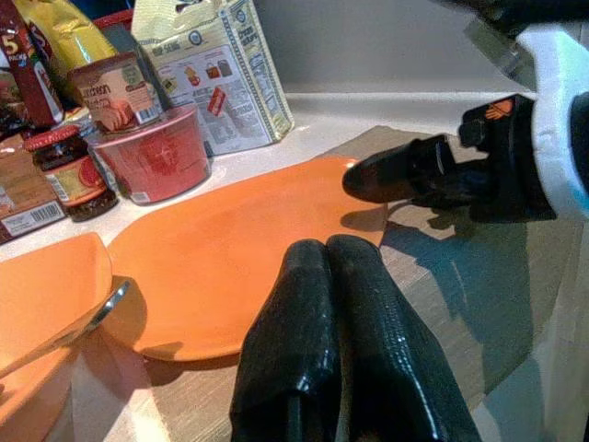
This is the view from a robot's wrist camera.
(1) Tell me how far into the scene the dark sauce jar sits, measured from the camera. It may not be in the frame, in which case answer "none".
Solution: 411mm
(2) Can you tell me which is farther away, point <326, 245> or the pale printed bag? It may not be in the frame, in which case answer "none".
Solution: the pale printed bag
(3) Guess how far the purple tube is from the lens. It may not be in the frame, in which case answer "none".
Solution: none
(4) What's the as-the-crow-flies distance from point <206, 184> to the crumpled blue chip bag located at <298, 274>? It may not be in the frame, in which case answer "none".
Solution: none
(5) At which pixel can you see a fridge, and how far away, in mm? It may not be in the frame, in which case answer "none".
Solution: none
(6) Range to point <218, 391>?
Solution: 169mm
